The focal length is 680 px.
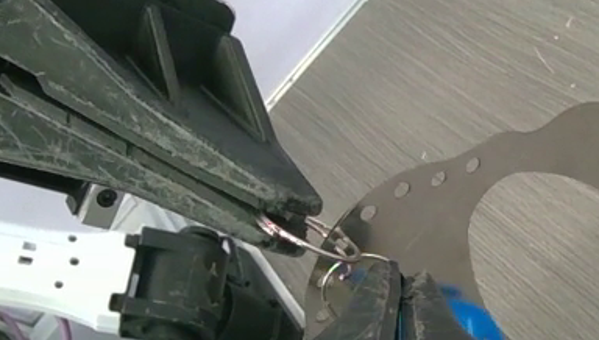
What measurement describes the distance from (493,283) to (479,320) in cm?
2.9

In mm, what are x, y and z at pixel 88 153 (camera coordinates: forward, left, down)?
(150, 43, -3)

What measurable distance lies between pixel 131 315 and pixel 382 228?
212 millimetres

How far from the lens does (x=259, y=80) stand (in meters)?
0.805

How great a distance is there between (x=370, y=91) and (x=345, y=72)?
0.049 m

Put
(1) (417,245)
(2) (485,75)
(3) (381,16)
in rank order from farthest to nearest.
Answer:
1. (3) (381,16)
2. (2) (485,75)
3. (1) (417,245)

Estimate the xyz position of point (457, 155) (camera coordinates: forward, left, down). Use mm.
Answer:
(556, -134, -13)

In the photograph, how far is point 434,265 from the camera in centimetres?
51.8

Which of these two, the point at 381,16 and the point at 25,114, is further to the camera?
the point at 381,16

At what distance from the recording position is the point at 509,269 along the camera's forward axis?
1.553 feet

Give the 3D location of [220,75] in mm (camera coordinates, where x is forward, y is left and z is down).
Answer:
(192, 20, -26)

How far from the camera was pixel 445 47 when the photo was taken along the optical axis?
24.78 inches

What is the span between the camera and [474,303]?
0.479m

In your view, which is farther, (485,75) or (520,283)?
(485,75)

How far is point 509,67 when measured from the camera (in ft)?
1.856

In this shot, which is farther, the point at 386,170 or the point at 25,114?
the point at 386,170

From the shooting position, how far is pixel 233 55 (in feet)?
0.631

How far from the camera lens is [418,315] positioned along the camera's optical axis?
11.0 centimetres

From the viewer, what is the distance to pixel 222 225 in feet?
0.477

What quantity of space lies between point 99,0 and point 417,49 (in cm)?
50.6

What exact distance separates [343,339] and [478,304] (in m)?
0.403

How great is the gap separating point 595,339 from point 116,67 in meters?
0.368

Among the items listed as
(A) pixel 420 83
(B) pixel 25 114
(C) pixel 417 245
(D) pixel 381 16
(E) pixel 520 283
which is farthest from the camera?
(D) pixel 381 16
